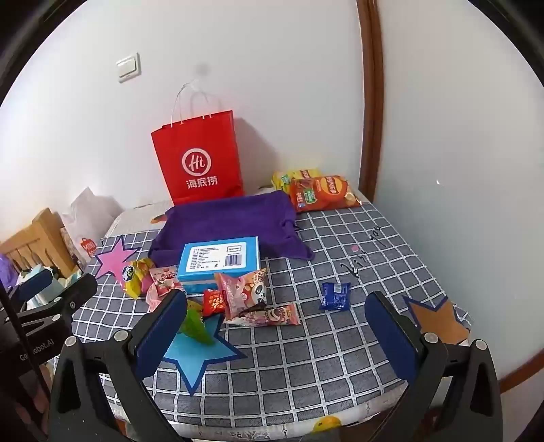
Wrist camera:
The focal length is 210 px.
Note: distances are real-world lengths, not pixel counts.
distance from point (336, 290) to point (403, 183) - 18.4 in
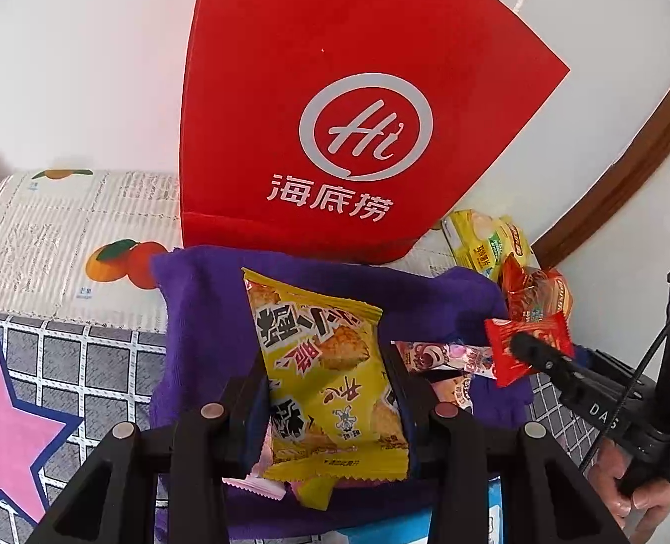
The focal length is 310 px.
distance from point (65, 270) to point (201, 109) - 7.6 in
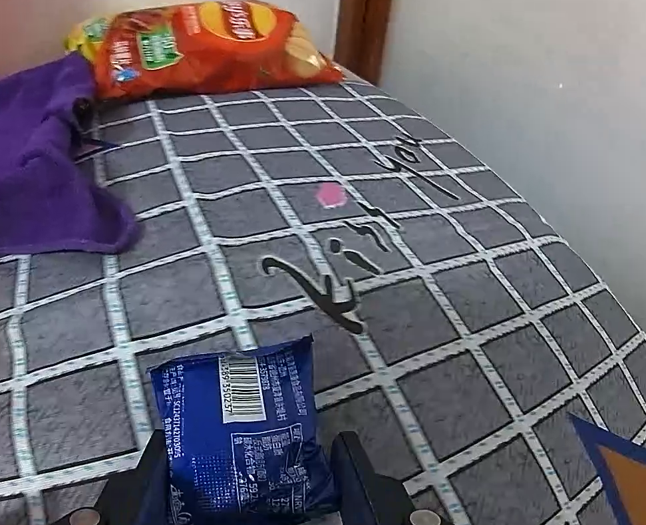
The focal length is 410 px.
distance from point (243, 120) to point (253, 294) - 6.5 in
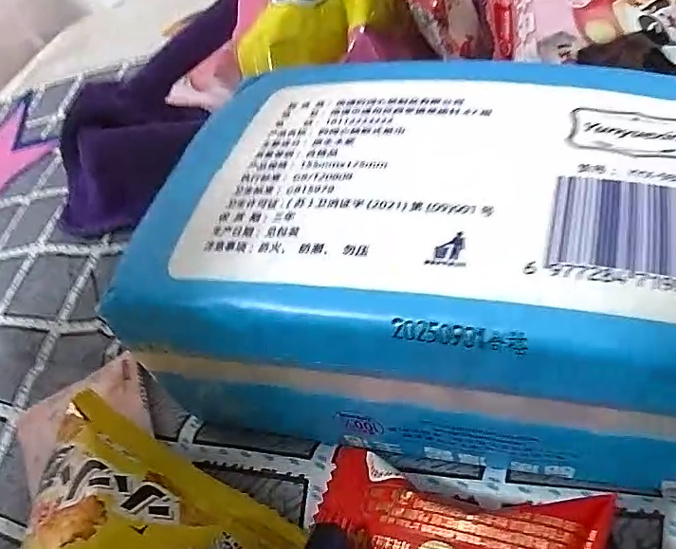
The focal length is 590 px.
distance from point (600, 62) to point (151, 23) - 15.1 in
